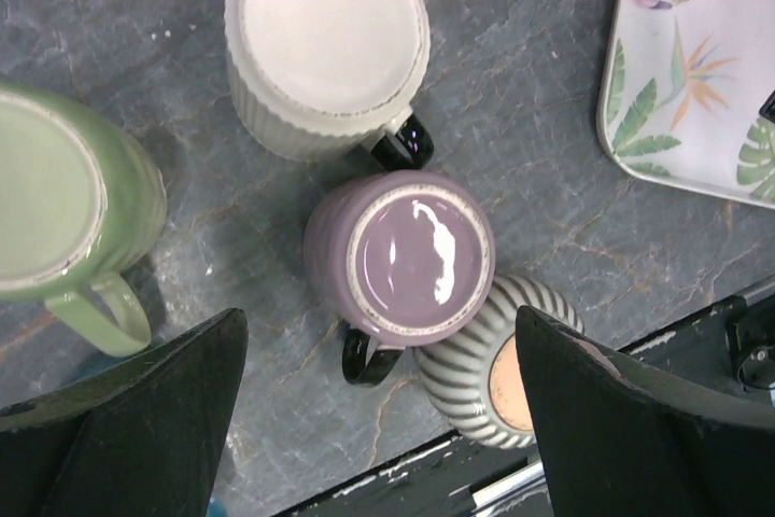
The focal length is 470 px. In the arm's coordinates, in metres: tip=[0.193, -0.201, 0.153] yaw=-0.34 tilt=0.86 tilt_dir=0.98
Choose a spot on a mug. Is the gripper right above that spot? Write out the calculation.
Mug: pixel (43, 193)
Going straight down, the gripper lands at: (342, 294)
Error right in the picture ≈ -0.112 m
Error up in the picture ≈ 0.043 m
Picture right, in the arm's axes = (cos(yaw), sin(yaw)) = (cos(-0.34), sin(-0.34)) = (0.943, -0.333)
Picture up, in the arm's axes = (-sin(yaw), cos(yaw)) = (0.333, 0.943)
Move = error right × picture right + error up × picture up = -0.112 × (0.943, -0.333) + 0.043 × (0.333, 0.943) = (-0.091, 0.078) m
New position = tip + move = (0.193, -0.201) + (-0.091, 0.078) = (0.102, -0.123) m
Distance to move = √((-0.091)² + 0.078²) = 0.120 m
Lined up (within 0.02 m)? 0.120 ≥ 0.02, so no
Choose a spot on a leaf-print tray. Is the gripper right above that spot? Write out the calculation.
Leaf-print tray: pixel (705, 54)
Going straight down, the gripper lands at: (342, 294)
Error right in the picture ≈ 0.293 m
Error up in the picture ≈ 0.161 m
Picture right, in the arm's axes = (cos(yaw), sin(yaw)) = (cos(-0.34), sin(-0.34)) = (0.943, -0.333)
Picture up, in the arm's axes = (-sin(yaw), cos(yaw)) = (0.333, 0.943)
Move = error right × picture right + error up × picture up = 0.293 × (0.943, -0.333) + 0.161 × (0.333, 0.943) = (0.330, 0.054) m
New position = tip + move = (0.193, -0.201) + (0.330, 0.054) = (0.523, -0.147) m
Distance to move = √(0.330² + 0.054²) = 0.334 m
Lined up (within 0.02 m)? 0.334 ≥ 0.02, so no
